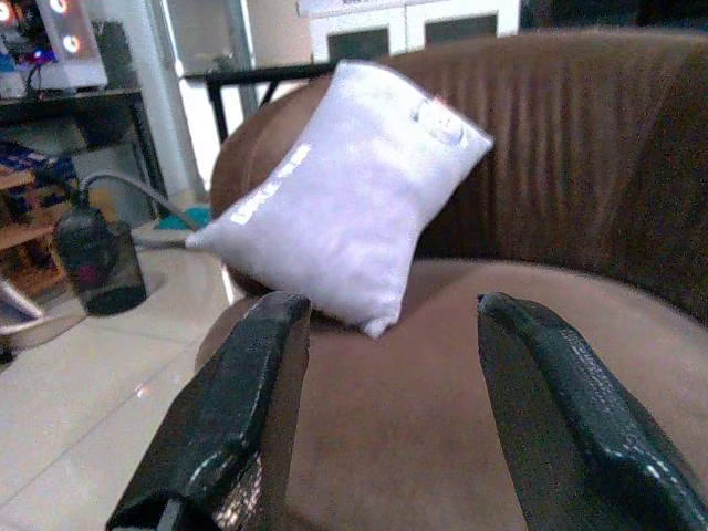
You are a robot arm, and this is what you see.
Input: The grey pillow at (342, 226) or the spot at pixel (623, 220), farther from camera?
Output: The more distant is the spot at pixel (623, 220).
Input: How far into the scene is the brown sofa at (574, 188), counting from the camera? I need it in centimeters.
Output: Looks like 66.5 cm.
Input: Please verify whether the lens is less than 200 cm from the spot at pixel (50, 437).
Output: Yes.
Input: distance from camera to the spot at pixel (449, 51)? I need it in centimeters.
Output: Depth: 76.9 cm.
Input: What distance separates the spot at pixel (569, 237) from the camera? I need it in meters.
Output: It's roughly 0.683 m from the lens.
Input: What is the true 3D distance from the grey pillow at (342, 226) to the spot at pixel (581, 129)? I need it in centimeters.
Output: Roughly 40.5 cm.
